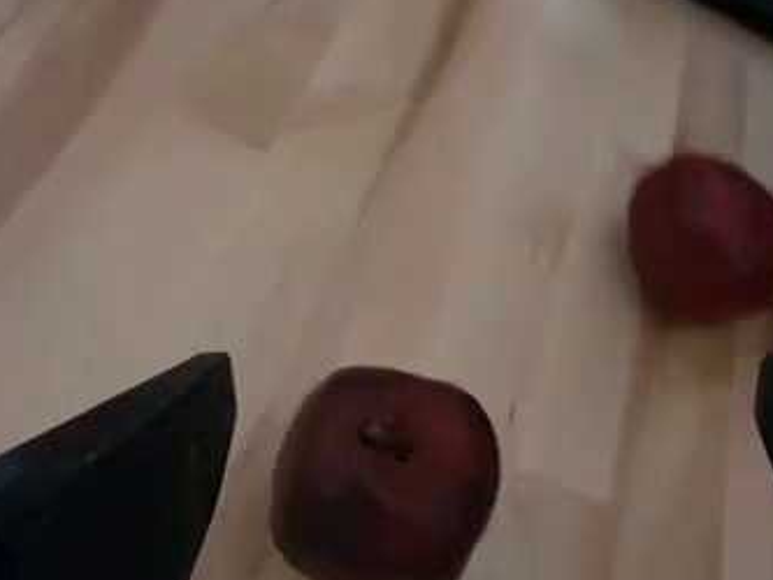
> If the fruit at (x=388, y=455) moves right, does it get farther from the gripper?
No
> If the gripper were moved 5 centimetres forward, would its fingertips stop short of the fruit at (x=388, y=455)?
Yes
